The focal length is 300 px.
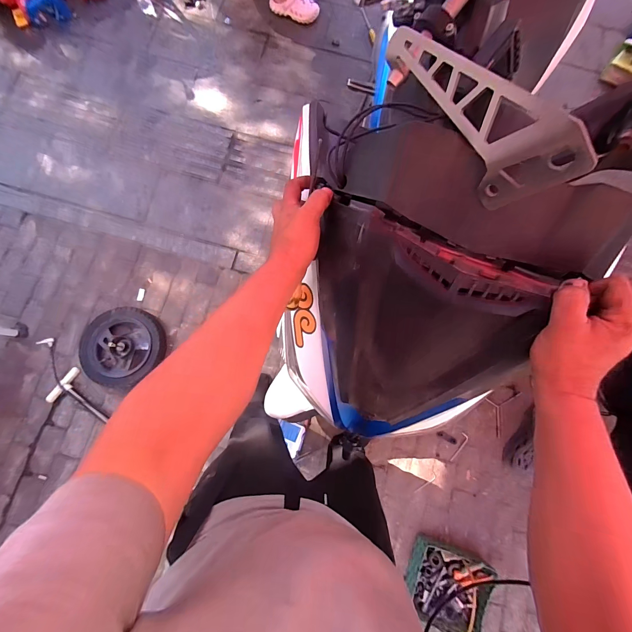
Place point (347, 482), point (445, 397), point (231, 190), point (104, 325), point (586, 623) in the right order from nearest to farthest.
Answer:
point (586, 623) < point (445, 397) < point (347, 482) < point (104, 325) < point (231, 190)

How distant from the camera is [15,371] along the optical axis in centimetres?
139.7

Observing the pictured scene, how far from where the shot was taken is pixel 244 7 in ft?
5.671

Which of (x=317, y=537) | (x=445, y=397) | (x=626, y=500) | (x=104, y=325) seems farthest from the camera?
(x=104, y=325)

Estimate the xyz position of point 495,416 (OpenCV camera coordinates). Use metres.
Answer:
(0.849, 0.476, 1.437)

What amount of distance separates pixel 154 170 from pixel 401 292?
66.87 inches

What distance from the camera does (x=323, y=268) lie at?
45.1cm

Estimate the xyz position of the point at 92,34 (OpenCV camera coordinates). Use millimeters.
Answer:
(-1276, -1606, 1733)

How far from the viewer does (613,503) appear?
0.282 m

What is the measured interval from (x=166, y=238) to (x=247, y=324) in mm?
1425

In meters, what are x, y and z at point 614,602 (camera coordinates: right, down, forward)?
(0.238, 0.228, 0.241)

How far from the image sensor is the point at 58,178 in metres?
1.587

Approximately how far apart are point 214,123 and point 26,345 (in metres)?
1.453

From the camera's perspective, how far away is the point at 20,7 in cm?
170.6

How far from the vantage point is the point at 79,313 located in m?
1.448

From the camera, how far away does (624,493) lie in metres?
0.285

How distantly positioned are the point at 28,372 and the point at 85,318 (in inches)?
13.42

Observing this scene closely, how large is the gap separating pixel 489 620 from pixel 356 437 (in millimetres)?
1453

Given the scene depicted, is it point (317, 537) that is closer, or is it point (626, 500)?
point (626, 500)

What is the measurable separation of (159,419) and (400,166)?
14.29 inches

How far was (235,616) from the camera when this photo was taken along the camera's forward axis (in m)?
0.206

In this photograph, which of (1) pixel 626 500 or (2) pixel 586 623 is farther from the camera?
(1) pixel 626 500

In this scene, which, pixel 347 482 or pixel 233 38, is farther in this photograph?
pixel 233 38
